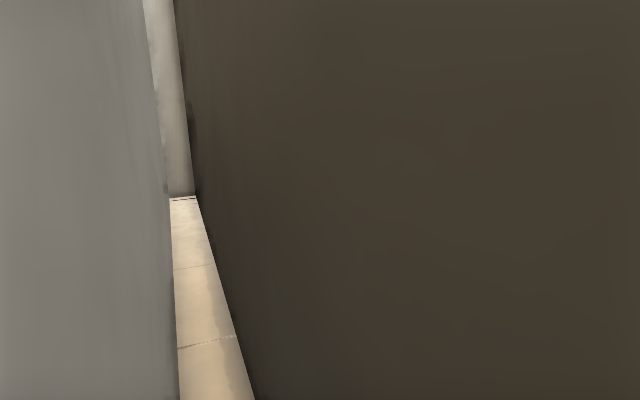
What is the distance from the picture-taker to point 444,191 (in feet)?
0.355

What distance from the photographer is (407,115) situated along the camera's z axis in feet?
0.395

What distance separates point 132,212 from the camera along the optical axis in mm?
292

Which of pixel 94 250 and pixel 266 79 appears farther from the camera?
pixel 266 79

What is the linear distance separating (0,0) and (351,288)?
0.150 metres

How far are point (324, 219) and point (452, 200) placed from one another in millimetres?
102

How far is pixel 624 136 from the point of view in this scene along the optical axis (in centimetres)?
6.4

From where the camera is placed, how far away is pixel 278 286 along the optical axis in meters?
0.325

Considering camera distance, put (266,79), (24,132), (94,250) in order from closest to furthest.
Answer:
(24,132) → (94,250) → (266,79)

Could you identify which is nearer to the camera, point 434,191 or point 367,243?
point 434,191

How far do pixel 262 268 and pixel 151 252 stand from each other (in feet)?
0.400

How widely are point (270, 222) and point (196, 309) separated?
0.557 metres

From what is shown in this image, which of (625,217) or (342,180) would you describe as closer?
(625,217)

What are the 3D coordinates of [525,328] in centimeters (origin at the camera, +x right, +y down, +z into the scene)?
(4.5, 2.8, 8.7)

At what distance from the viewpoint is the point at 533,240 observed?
83mm

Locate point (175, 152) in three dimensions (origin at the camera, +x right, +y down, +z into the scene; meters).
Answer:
(-0.559, -0.184, 1.546)

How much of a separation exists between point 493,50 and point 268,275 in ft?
0.993

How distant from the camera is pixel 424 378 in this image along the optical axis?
0.425ft

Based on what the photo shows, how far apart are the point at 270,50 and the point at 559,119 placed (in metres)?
0.216

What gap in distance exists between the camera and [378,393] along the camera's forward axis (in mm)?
165

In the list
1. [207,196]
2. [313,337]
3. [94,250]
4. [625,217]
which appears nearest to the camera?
[625,217]

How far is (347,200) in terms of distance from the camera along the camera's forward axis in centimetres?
17.1

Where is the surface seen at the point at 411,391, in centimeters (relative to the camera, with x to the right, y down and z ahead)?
(3.2, 6.7, 13.9)
